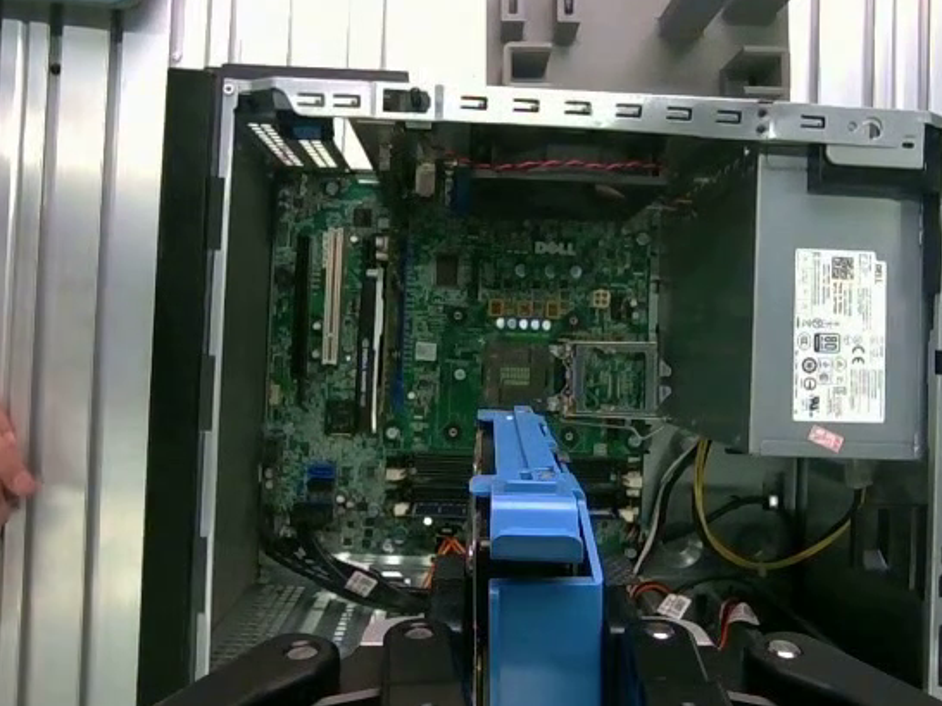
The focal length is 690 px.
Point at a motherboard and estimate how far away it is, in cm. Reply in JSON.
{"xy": [423, 315], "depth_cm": 44.5}
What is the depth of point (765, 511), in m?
0.456
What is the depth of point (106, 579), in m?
0.451
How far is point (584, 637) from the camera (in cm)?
12.5
